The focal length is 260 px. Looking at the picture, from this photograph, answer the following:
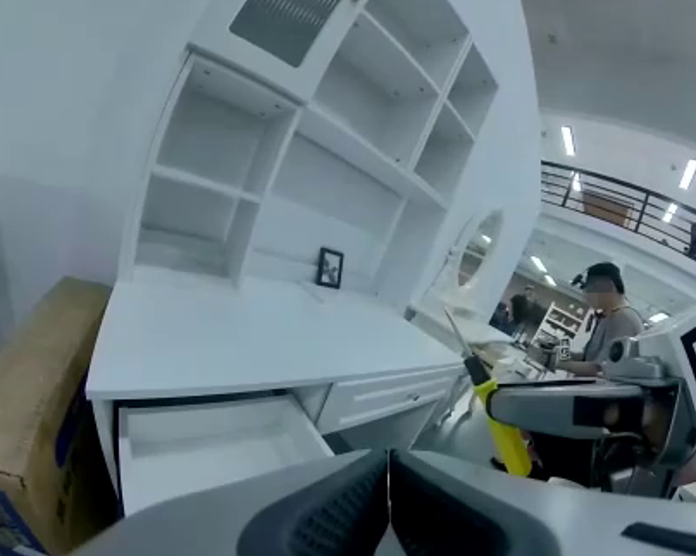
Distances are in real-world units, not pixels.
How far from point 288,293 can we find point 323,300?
0.416ft

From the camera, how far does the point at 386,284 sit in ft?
4.143

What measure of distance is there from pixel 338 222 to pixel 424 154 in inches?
21.20

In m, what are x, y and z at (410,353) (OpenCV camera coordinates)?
(0.185, 0.224, 0.735)

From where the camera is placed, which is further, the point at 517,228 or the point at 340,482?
the point at 517,228

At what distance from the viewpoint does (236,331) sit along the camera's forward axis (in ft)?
1.677

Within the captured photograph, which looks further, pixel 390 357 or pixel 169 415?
pixel 390 357

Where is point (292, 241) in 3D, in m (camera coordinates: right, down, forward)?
(-0.214, -0.140, 1.012)

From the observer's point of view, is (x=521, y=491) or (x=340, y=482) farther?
(x=340, y=482)

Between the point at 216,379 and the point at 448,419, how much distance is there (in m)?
2.034

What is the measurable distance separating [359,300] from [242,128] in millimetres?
760

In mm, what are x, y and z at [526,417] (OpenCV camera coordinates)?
(111, 86, 125)

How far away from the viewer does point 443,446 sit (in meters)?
1.457

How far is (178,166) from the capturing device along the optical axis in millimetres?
695

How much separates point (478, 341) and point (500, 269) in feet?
3.906

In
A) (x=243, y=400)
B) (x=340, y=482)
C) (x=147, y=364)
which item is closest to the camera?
(x=340, y=482)

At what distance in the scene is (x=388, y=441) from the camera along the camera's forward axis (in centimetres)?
108.1

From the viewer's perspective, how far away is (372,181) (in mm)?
1122

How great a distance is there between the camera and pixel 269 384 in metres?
0.395

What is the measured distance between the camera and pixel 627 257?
2.791m

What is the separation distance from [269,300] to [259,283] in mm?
148

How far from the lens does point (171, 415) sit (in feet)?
1.257

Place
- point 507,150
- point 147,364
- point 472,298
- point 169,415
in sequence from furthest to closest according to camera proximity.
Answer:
point 472,298 → point 507,150 → point 169,415 → point 147,364
